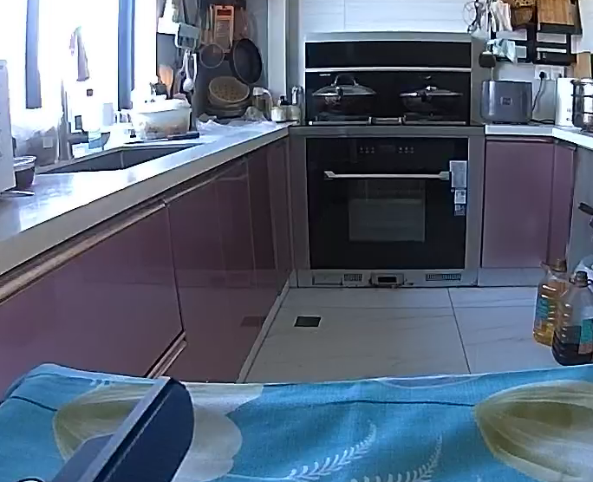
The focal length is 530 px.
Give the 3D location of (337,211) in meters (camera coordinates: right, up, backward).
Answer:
(0.189, 0.134, -2.458)

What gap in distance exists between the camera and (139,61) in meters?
2.21

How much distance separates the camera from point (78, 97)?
60.63 inches

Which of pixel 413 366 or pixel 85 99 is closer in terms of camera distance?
pixel 85 99

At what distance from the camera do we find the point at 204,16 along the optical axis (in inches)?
100.83

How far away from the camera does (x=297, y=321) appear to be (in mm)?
2222

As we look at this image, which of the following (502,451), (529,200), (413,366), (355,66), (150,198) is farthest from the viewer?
(355,66)

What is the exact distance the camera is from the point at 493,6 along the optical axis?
2.48 meters

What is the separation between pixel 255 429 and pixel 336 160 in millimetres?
2106

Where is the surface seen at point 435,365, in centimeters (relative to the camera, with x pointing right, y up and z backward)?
(47.6, -43.8, -179.0)

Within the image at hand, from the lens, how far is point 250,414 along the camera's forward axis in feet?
1.21

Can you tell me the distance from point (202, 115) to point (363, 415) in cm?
249.8

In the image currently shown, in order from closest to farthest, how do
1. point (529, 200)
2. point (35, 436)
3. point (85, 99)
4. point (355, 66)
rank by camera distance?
point (35, 436)
point (85, 99)
point (529, 200)
point (355, 66)

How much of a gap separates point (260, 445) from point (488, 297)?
7.113 ft

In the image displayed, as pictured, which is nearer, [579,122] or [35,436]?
[35,436]

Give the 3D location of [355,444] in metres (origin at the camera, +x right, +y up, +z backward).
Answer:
(0.035, -0.134, -0.334)

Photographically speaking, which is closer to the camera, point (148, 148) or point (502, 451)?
point (502, 451)

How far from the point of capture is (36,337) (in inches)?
25.96

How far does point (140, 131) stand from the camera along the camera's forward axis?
200.4 cm

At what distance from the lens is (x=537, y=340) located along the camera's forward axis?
186.7 centimetres

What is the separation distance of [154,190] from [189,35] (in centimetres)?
153.9

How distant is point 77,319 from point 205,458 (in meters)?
0.51

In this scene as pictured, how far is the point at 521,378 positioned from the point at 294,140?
211.1cm
